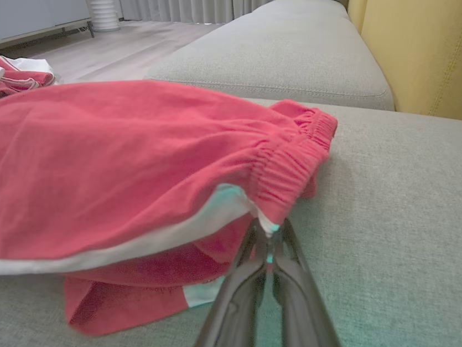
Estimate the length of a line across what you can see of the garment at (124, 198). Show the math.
Actual span ≈ 14.4 cm
Endpoints: (124, 81), (124, 327)
Span in the image = 327 − 81 = 246 px
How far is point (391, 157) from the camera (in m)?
0.242
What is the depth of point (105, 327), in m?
0.130
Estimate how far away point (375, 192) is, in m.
0.202
